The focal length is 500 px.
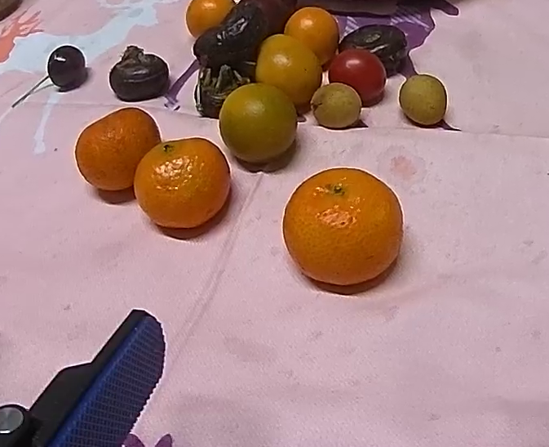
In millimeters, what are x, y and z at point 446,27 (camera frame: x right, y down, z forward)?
(119, -139, 321)

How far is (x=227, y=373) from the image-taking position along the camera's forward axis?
6.70 inches

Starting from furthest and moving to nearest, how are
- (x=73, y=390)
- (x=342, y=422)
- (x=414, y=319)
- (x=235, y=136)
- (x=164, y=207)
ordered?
1. (x=235, y=136)
2. (x=164, y=207)
3. (x=414, y=319)
4. (x=342, y=422)
5. (x=73, y=390)

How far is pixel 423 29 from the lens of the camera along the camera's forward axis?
32.0 centimetres

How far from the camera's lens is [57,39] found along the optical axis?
36.6 cm

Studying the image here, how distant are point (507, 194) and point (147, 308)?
0.537 ft

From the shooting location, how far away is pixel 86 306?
197 millimetres

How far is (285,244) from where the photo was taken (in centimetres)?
20.9

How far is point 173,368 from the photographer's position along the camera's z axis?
0.173 m

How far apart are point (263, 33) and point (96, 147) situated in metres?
0.109

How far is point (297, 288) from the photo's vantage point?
0.194 meters

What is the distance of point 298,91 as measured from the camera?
0.257 metres

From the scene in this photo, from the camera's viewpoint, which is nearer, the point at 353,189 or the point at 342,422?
the point at 342,422

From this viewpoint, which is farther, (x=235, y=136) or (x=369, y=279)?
(x=235, y=136)

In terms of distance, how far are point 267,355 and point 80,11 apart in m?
0.363

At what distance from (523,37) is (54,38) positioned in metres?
0.366

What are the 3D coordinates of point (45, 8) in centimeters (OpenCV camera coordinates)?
(-22.4, -19.1, 40.8)

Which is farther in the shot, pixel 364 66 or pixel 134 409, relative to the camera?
pixel 364 66

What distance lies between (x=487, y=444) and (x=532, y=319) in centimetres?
5.4

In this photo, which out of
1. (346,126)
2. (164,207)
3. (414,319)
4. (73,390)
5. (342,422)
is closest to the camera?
(73,390)

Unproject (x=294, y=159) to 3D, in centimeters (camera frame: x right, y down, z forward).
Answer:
(0.9, -3.1, 24.3)

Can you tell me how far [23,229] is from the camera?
0.231 m

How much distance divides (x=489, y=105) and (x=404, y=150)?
0.067 m
